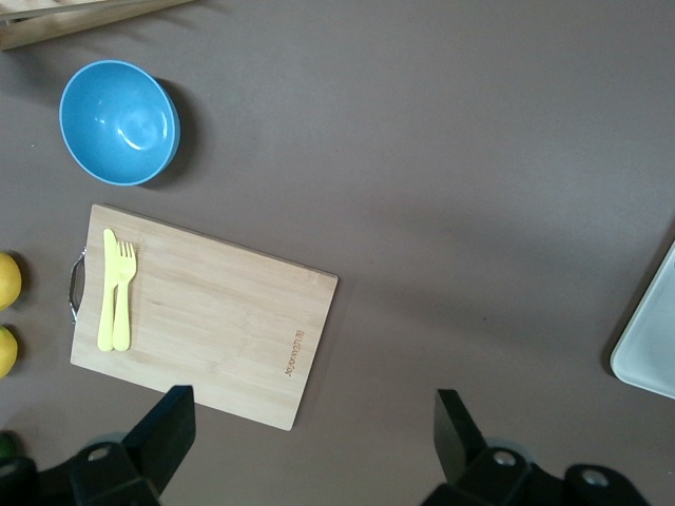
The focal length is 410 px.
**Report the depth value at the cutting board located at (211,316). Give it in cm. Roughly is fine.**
The depth is 55cm.

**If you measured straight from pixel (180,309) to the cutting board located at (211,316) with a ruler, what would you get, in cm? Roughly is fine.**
I'd say 4cm.

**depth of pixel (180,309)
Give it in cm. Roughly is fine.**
Somewhere near 55cm.

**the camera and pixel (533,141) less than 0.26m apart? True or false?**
false

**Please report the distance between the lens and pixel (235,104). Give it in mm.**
I'd say 494mm.

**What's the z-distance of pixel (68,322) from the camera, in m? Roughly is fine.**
Maybe 0.58m.

